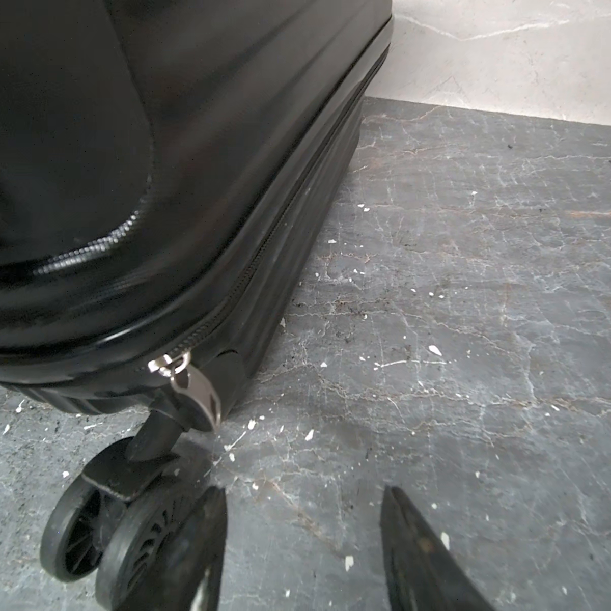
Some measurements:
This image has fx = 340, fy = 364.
the wheel at column 68, row 542 end-to-end length - 0.038 m
